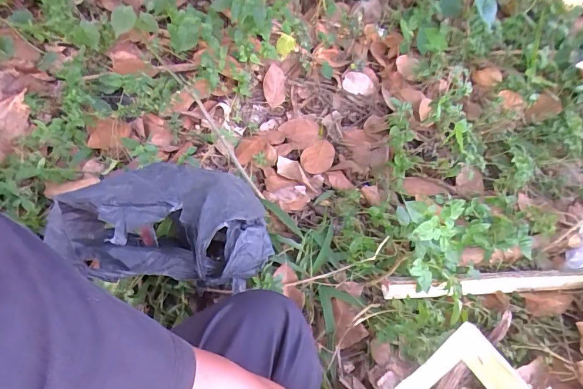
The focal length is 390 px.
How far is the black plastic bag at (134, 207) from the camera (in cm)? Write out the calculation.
Edges: (44, 230), (273, 248)
True size ≈ 31.4 cm
Size in the image = sqrt((273 - 44)^2 + (248 - 230)^2) = 230 px
Depth = focal length * true size / size in the image = 390 * 31.4 / 230 = 53.2 cm
